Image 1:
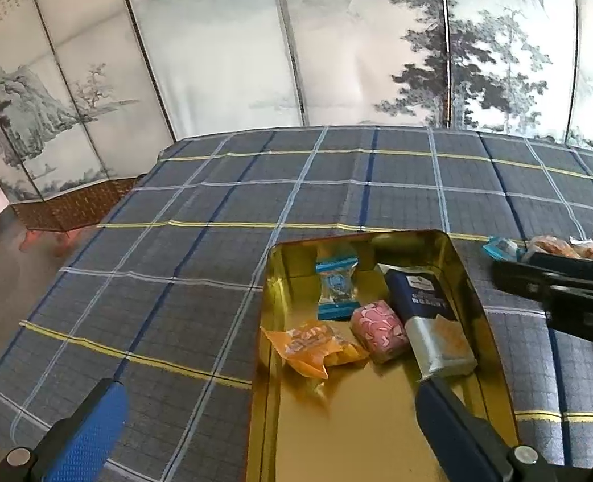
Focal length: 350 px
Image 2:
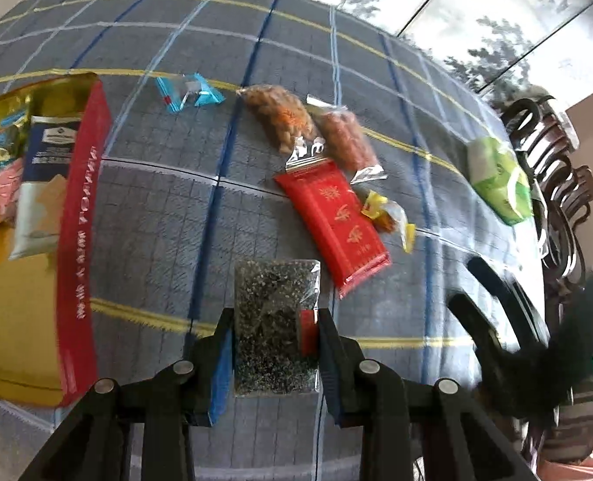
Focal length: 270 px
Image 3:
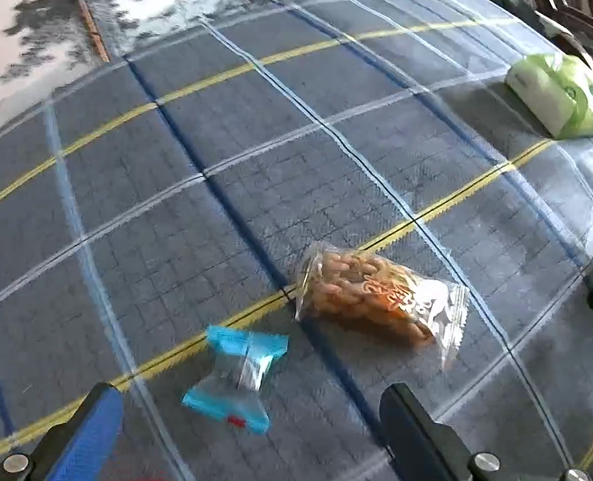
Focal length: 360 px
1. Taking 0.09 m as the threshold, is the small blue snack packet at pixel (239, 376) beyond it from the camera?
yes
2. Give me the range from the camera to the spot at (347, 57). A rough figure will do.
0.34 m
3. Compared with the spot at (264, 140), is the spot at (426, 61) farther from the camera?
yes
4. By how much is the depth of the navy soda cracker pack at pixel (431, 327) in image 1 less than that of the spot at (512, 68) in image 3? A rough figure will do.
0.06 m
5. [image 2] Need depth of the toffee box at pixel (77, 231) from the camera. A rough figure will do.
0.13 m
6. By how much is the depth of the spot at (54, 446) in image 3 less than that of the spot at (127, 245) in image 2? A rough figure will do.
0.10 m
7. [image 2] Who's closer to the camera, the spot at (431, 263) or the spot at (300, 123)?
the spot at (300, 123)
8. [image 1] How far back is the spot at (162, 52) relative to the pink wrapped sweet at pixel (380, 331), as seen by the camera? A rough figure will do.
0.76 m
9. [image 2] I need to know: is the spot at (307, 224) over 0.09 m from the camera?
yes
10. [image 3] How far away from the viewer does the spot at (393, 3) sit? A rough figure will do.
0.43 m
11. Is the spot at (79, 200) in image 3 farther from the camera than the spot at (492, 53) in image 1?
no
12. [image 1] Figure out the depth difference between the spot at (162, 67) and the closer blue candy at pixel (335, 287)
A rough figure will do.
0.74 m
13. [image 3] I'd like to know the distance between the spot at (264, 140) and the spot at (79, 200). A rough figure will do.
0.15 m
